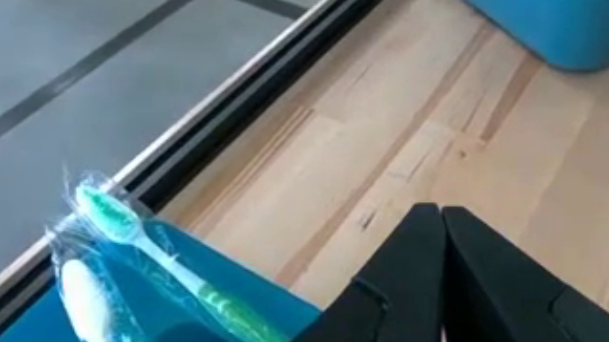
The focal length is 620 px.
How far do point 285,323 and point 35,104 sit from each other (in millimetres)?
1797

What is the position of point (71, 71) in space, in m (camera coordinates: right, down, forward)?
(-0.692, -0.302, 1.944)

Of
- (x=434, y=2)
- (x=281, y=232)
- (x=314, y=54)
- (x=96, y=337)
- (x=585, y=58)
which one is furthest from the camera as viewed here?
(x=434, y=2)

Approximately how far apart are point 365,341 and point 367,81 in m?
0.368

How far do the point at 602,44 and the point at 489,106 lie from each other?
0.270ft

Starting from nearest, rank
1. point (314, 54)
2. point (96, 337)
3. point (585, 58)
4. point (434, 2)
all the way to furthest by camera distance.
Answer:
point (96, 337)
point (585, 58)
point (314, 54)
point (434, 2)

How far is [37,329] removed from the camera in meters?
0.250

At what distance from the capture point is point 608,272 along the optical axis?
0.970 feet

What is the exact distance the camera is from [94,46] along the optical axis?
202.2 cm

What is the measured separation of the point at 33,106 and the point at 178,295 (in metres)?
1.762

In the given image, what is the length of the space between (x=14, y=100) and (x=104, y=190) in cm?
178.4

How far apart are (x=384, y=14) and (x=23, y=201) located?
4.421ft

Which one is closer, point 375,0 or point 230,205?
point 230,205

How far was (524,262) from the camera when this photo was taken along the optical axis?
7.9cm

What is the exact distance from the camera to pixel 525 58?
0.413m

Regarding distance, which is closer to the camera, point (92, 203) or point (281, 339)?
point (281, 339)

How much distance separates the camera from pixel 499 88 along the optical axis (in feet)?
1.299

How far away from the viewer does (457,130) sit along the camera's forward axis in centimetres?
37.6

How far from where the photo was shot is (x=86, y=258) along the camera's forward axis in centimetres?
25.0

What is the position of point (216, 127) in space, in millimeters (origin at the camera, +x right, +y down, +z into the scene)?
(-53, -28, 390)

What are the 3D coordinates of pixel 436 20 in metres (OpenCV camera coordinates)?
(0.100, -0.114, 0.456)

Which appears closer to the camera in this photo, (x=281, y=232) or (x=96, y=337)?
(x=96, y=337)

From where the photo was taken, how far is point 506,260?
7.9 centimetres
